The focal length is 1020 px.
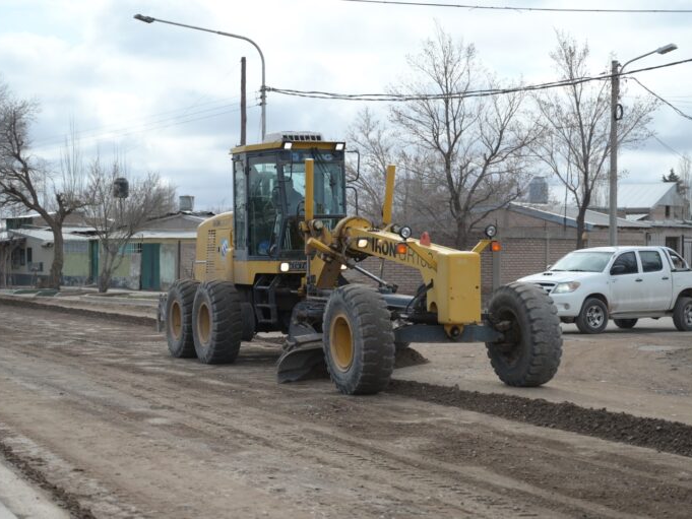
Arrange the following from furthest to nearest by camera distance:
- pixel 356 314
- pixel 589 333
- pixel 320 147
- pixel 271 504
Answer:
pixel 589 333 → pixel 320 147 → pixel 356 314 → pixel 271 504

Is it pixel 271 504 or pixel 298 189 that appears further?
pixel 298 189

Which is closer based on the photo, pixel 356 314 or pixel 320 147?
pixel 356 314

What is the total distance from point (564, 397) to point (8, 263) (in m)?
57.6

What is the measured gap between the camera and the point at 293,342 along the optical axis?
44.1 ft

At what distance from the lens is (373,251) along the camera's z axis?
13000 mm

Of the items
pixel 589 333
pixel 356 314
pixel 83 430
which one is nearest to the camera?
pixel 83 430

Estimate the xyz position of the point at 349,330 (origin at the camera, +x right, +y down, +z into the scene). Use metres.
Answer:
(0.04, 0.86, 12.25)

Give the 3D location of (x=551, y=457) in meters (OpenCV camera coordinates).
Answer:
(1.70, 1.64, 8.42)

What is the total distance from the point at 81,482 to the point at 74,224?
6942 centimetres

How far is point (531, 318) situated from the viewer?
11944 millimetres

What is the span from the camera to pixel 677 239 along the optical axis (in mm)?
47898

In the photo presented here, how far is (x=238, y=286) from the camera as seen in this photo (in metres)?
16.0

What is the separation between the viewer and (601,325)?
69.2 feet

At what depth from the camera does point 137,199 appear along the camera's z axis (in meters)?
47.1

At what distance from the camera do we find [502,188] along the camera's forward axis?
112ft

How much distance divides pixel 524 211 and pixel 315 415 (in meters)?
33.5

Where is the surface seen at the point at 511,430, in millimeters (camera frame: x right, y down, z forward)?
(1585, 1633, 9710)

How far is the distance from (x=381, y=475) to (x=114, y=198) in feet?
132

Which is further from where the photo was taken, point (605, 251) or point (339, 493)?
point (605, 251)

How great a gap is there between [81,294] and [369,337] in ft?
106

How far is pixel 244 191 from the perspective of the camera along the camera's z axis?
611 inches

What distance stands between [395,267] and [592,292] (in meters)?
7.03
